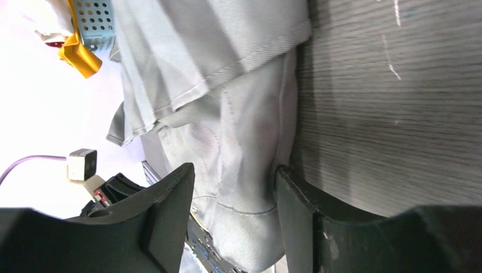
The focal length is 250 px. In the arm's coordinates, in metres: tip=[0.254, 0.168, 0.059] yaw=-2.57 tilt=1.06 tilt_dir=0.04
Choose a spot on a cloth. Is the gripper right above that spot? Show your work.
Cloth: at (239, 148)
Going straight down, the gripper lands at: (233, 169)
Offset right in the image ~ 0.005 m
Offset up in the image ~ 0.016 m
Image right, in the arm's axes = (cos(yaw), sin(yaw)) = (cos(-2.57), sin(-2.57)) = (-0.841, -0.541)
Image up, in the arm's axes = (-sin(yaw), cos(yaw)) = (0.541, -0.841)
Move = offset right * image right + offset up * image up = 0.005 * (-0.841, -0.541) + 0.016 * (0.541, -0.841) = (0.004, -0.016) m
Target = tip + move = (0.254, 0.168) + (0.004, -0.016) = (0.258, 0.152) m
Length of the move = sqrt(0.004**2 + (-0.016)**2) = 0.016 m
Lined up (within 0.02 m)? 0.016 < 0.02, so yes
